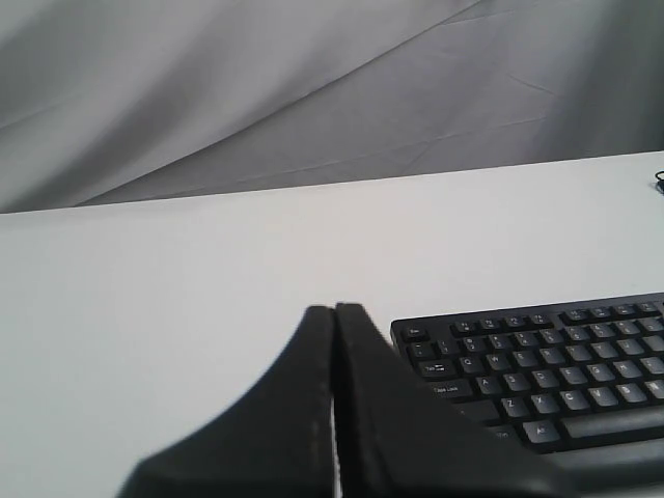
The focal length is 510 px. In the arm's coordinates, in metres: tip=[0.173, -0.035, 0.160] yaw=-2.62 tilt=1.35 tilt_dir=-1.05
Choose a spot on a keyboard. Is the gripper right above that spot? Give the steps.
Keyboard: at (561, 379)
Going straight down, the gripper lands: below the image
Offset right in the image ≈ 0.145 m
Offset up in the image ≈ 0.144 m
Image right, in the arm's axes = (cos(yaw), sin(yaw)) = (cos(-2.62), sin(-2.62)) = (-0.867, -0.498)
Image up, in the arm's axes = (-sin(yaw), cos(yaw)) = (0.498, -0.867)
Move = offset right × image right + offset up × image up = 0.145 × (-0.867, -0.498) + 0.144 × (0.498, -0.867) = (-0.054, -0.197) m
Target = tip + move = (0.173, -0.035) + (-0.054, -0.197) = (0.119, -0.232) m
Distance to move = √((-0.054)² + (-0.197)²) = 0.204 m
Lined up (within 0.02 m)? 0.204 ≥ 0.02, so no
